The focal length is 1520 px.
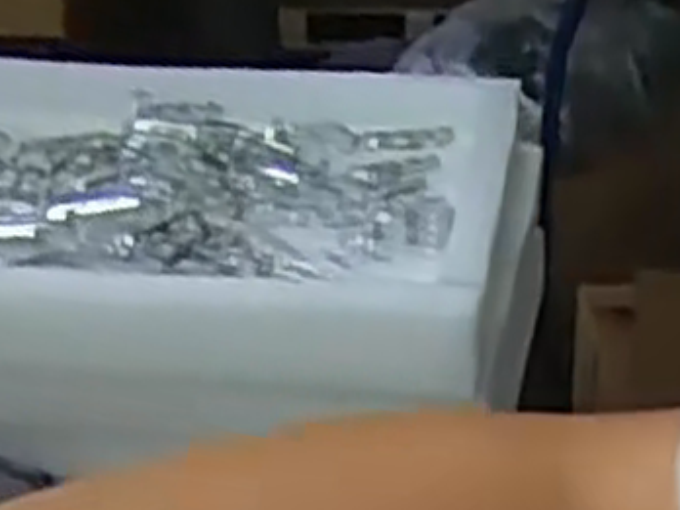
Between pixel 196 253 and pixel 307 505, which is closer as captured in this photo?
pixel 307 505

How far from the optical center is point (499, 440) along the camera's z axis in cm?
40.5

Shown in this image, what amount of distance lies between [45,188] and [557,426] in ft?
1.405

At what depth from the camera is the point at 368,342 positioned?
64.6cm

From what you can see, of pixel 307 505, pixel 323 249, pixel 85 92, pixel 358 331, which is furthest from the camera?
pixel 85 92

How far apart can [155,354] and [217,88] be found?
0.264 metres

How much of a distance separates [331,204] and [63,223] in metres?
0.129

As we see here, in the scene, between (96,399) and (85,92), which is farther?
(85,92)

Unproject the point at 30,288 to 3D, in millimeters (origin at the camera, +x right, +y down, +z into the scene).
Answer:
(-129, 14, 652)

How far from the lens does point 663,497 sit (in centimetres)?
39.5

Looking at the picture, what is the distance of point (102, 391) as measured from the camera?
2.227 ft

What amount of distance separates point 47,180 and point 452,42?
1447 millimetres

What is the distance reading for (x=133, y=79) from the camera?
883 millimetres

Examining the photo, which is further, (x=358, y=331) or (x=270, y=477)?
(x=358, y=331)

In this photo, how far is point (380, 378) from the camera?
0.659 meters

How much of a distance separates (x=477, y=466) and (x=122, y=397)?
0.311 meters

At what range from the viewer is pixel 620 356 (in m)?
1.790

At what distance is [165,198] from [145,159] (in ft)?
0.133

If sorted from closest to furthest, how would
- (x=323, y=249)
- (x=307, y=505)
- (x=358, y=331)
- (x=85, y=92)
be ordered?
(x=307, y=505) → (x=358, y=331) → (x=323, y=249) → (x=85, y=92)

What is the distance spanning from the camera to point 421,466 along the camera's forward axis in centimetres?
40.0

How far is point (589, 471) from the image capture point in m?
0.401

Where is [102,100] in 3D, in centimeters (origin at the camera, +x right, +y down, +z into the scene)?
(-13.6, -8.9, 89.5)

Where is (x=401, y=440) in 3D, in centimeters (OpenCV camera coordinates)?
(1.7, 5.0, 40.7)
